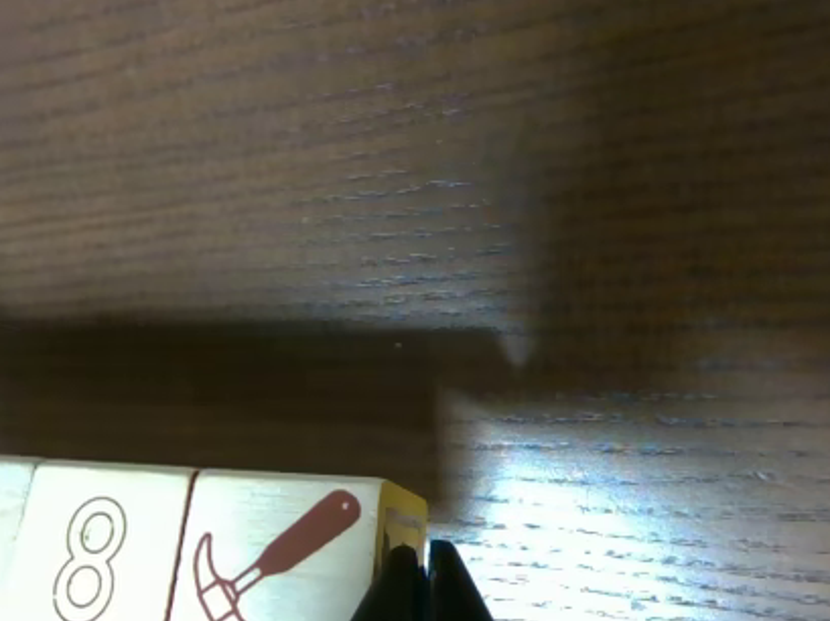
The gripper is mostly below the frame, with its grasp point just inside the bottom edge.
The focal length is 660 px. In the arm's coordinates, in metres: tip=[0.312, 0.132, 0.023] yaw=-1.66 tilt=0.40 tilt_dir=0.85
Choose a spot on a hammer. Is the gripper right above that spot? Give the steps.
Hammer: at (331, 516)
Where the gripper would land: (460, 508)
Offset right in the picture ~ -0.011 m
Offset up in the picture ~ 0.012 m
Picture right, in the arm's axes = (cos(yaw), sin(yaw)) = (cos(-1.66), sin(-1.66)) = (-0.089, -0.996)
Picture up, in the arm's axes = (-sin(yaw), cos(yaw)) = (0.996, -0.089)
Move = offset right * picture right + offset up * picture up = -0.011 * (-0.089, -0.996) + 0.012 * (0.996, -0.089) = (0.013, 0.010) m
Target = tip + move = (0.312, 0.132) + (0.013, 0.010) = (0.325, 0.142) m
Distance to move = sqrt(0.013**2 + 0.010**2) = 0.016 m
Lined up (within 0.02 m)? 0.016 < 0.02, so yes
